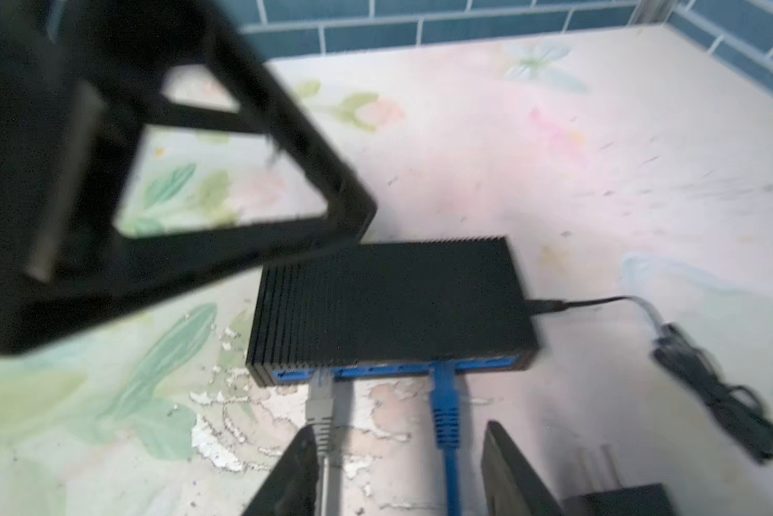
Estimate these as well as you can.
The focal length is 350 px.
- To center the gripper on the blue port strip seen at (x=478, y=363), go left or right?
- right
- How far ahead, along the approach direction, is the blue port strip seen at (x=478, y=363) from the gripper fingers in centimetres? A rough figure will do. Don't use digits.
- seven centimetres
